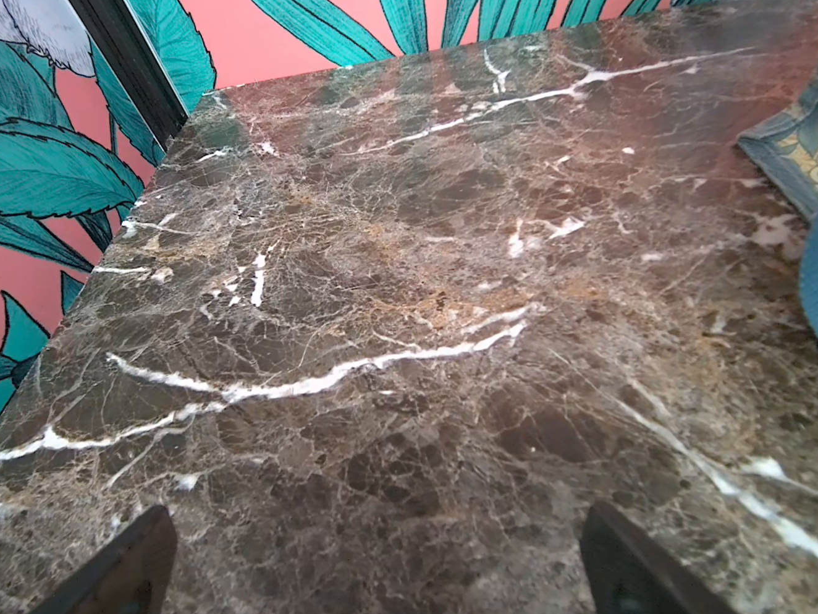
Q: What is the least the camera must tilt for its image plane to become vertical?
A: about 52°
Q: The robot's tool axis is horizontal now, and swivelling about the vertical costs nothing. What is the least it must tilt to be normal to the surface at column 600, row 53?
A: about 90°
